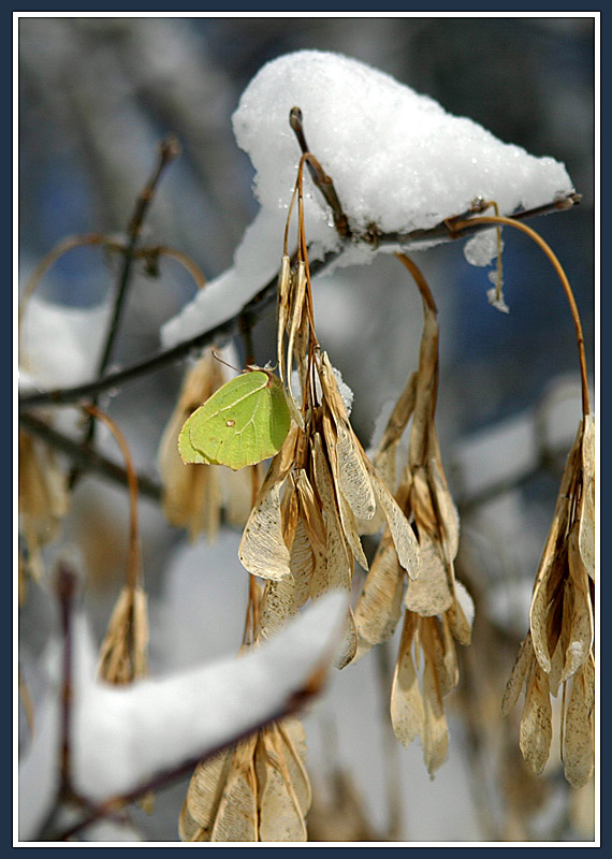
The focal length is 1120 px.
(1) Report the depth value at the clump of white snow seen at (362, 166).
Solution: 33.5 cm
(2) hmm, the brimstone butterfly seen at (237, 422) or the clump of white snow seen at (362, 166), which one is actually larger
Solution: the clump of white snow
